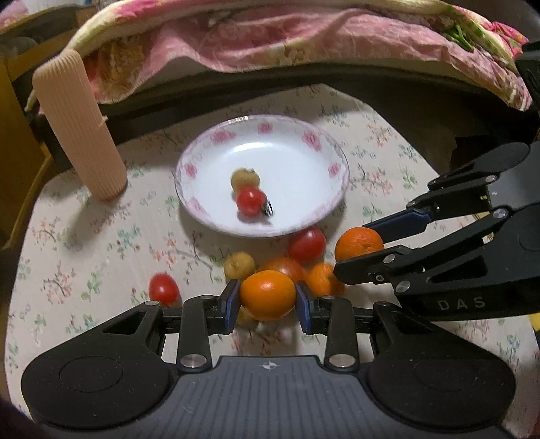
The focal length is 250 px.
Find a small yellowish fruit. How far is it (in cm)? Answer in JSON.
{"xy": [245, 178], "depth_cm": 24.5}
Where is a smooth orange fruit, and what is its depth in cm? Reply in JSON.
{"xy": [267, 294], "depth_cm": 13.6}
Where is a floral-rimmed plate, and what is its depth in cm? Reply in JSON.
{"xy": [216, 142], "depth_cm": 29.2}
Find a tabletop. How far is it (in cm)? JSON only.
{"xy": [84, 236], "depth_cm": 23.8}
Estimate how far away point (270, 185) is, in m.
0.269
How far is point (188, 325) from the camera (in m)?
0.083
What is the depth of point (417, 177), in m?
0.281
